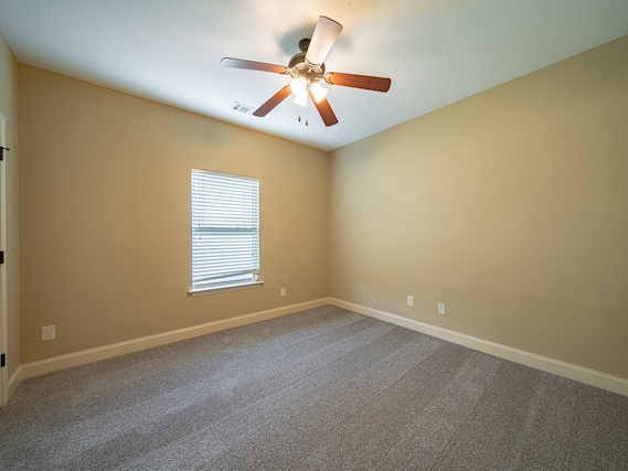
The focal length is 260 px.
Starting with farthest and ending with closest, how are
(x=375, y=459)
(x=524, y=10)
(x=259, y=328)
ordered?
(x=259, y=328)
(x=524, y=10)
(x=375, y=459)

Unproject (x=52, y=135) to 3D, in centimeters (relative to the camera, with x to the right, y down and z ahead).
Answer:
(-230, -89, 234)

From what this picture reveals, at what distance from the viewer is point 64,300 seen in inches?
94.6

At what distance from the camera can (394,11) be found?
1.69 meters

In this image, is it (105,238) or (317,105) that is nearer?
(317,105)

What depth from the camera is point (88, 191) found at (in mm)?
2499

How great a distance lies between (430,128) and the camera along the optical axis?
10.0 ft

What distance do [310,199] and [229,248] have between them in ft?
4.99

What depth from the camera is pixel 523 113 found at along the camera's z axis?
2377 millimetres

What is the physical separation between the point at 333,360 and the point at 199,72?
9.63 ft

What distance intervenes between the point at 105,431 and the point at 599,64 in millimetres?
4353

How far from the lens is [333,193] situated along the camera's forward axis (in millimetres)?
4366

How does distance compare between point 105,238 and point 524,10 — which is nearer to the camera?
point 524,10

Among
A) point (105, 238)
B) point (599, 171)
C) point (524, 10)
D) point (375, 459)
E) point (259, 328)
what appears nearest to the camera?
point (375, 459)

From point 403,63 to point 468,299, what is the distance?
2.38 meters

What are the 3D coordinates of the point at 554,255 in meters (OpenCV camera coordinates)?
(2.08, 0.17, 2.22)

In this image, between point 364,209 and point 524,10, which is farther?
point 364,209

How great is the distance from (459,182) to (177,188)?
3142 millimetres

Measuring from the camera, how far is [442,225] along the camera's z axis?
296 centimetres

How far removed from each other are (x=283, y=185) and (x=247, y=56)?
1.90 meters

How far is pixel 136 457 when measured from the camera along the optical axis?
1440 mm

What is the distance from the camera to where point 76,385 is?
6.96 ft

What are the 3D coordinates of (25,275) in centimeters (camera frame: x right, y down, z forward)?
(-243, 34, 225)
